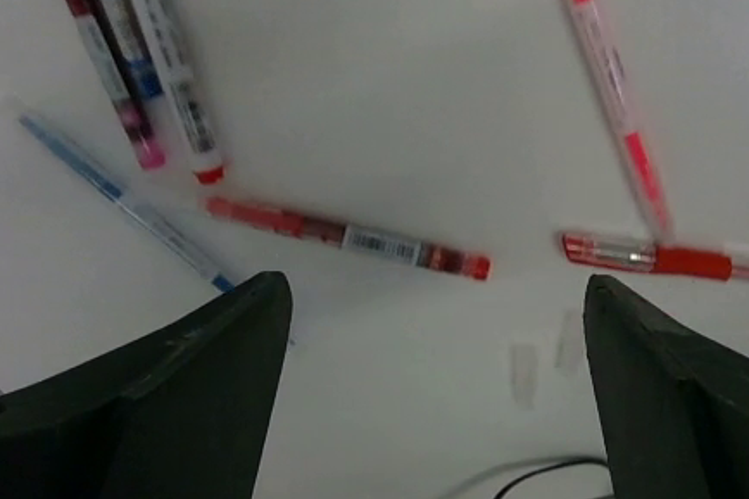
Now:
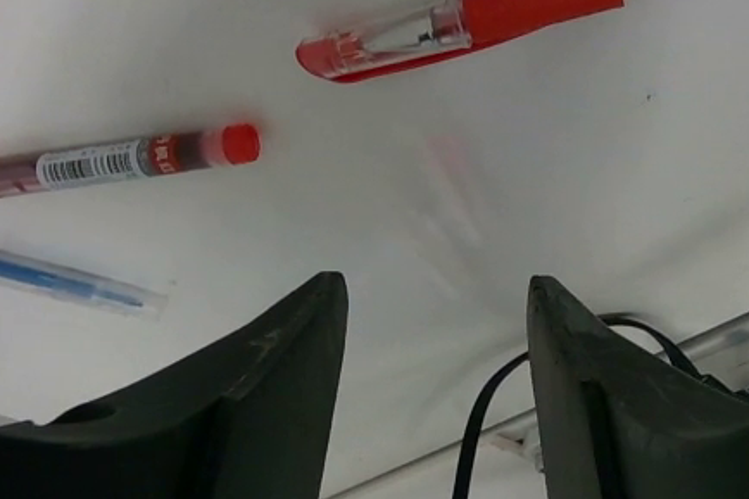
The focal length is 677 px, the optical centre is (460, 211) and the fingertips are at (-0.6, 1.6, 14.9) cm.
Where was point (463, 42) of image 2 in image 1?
[647, 267]
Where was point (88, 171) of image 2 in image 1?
[382, 248]
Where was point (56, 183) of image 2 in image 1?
[352, 246]
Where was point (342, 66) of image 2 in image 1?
[581, 254]
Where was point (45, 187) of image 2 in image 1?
[341, 245]
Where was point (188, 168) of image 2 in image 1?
[447, 270]
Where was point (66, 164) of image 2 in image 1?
[368, 238]
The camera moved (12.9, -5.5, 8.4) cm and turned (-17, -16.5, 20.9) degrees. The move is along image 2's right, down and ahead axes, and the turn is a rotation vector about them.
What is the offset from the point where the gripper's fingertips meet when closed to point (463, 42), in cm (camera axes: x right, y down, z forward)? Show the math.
Match in image 1: (647, 267)
Lens distortion: small
Without the rotation = (647, 267) rotated by (17, 16.5, -20.9) degrees = (860, -64)
Parallax in x = 860 - 463 = 397 px
Pixels from centre = 860 - 460 = 400 px
Depth = (focal length · move right - pixels from centre · move ahead) / parallax = (677 · 12.9 - 400 · 8.4) / 397 = (8733.3 - 3360) / 397 = 5373.3 / 397 = 13.5 cm
Right of the camera = (x - centre x) · depth / focal length = (463 - 460) · 13.5 / 677 = 0.1 cm
Down from the camera = (y - centre y) · depth / focal length = (42 - 211) · 13.5 / 677 = -3.4 cm
Offset = (right, down, depth) - fingertips = (0.1, -3.4, 13.5) - (-0.6, 1.6, 14.9) = (0.7, -5.0, -1.4) cm
If I closed now, would that point be between the fingertips? no
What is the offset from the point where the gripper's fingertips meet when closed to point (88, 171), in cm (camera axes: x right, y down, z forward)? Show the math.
Match in image 1: (382, 248)
Lens distortion: small
Without the rotation = (382, 248) rotated by (17, 16.5, -20.9) degrees = (557, 37)
Parallax in x = 557 - 88 = 469 px
Pixels from centre = 557 - 460 = 97 px
Depth = (focal length · move right - pixels from centre · move ahead) / parallax = (677 · 12.9 - 97 · 8.4) / 469 = (8733.3 - 814.8) / 469 = 7918.5 / 469 = 16.9 cm
Right of the camera = (x - centre x) · depth / focal length = (88 - 460) · 16.9 / 677 = -9.3 cm
Down from the camera = (y - centre y) · depth / focal length = (171 - 211) · 16.9 / 677 = -1.0 cm
Offset = (right, down, depth) - fingertips = (-9.3, -1.0, 16.9) - (-0.6, 1.6, 14.9) = (-8.7, -2.6, 2.0) cm
If I closed now, would that point be between the fingertips? no
